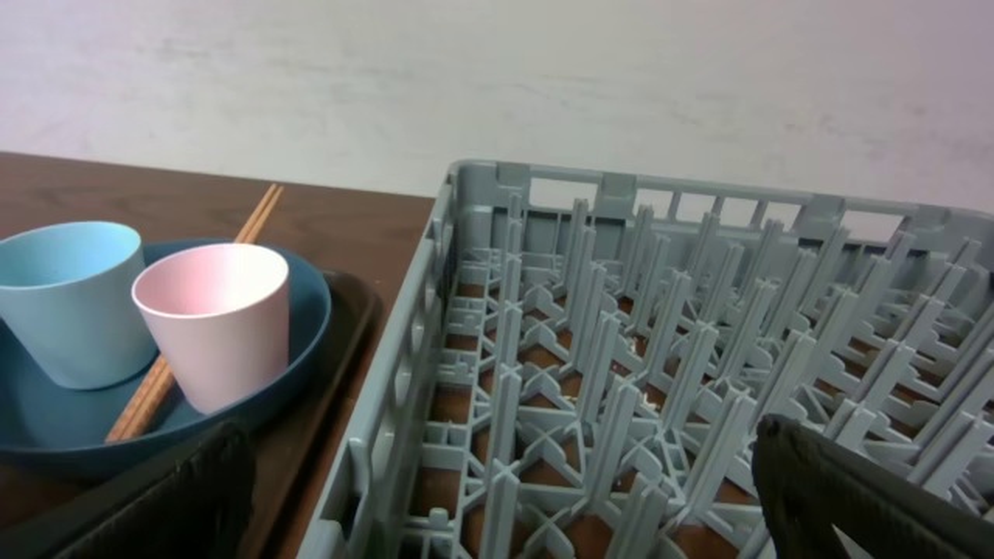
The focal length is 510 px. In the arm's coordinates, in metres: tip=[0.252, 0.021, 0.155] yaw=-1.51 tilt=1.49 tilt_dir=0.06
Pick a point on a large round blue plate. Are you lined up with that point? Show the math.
Large round blue plate: at (56, 420)
Going straight down, the gripper lands: below the image
Error right in the image ≈ -0.242 m
Error up in the image ≈ 0.141 m
Image right, in the arm's axes = (cos(yaw), sin(yaw)) = (cos(-1.51), sin(-1.51)) = (0.061, -0.998)
Image up, in the arm's axes = (-sin(yaw), cos(yaw)) = (0.998, 0.061)
Move = error right * image right + error up * image up = -0.242 * (0.061, -0.998) + 0.141 * (0.998, 0.061) = (0.126, 0.250) m
Goal = tip + move = (0.252, 0.021) + (0.126, 0.250) = (0.378, 0.271) m
Distance to move = sqrt(0.126^2 + 0.250^2) = 0.280 m
Lined up (within 0.02 m)? 0.280 >= 0.02, so no
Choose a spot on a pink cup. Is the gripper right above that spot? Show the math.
Pink cup: at (212, 294)
Going straight down, the gripper lands: below the image
Error right in the image ≈ -0.167 m
Error up in the image ≈ 0.195 m
Image right, in the arm's axes = (cos(yaw), sin(yaw)) = (cos(-1.51), sin(-1.51)) = (0.061, -0.998)
Image up, in the arm's axes = (-sin(yaw), cos(yaw)) = (0.998, 0.061)
Move = error right * image right + error up * image up = -0.167 * (0.061, -0.998) + 0.195 * (0.998, 0.061) = (0.184, 0.179) m
Goal = tip + move = (0.252, 0.021) + (0.184, 0.179) = (0.436, 0.200) m
Distance to move = sqrt(0.184^2 + 0.179^2) = 0.257 m
Lined up (within 0.02 m)? 0.257 >= 0.02, so no
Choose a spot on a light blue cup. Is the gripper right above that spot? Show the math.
Light blue cup: at (70, 263)
Going straight down, the gripper lands: below the image
Error right in the image ≈ -0.260 m
Error up in the image ≈ 0.207 m
Image right, in the arm's axes = (cos(yaw), sin(yaw)) = (cos(-1.51), sin(-1.51)) = (0.061, -0.998)
Image up, in the arm's axes = (-sin(yaw), cos(yaw)) = (0.998, 0.061)
Move = error right * image right + error up * image up = -0.260 * (0.061, -0.998) + 0.207 * (0.998, 0.061) = (0.191, 0.272) m
Goal = tip + move = (0.252, 0.021) + (0.191, 0.272) = (0.443, 0.293) m
Distance to move = sqrt(0.191^2 + 0.272^2) = 0.332 m
Lined up (within 0.02 m)? 0.332 >= 0.02, so no
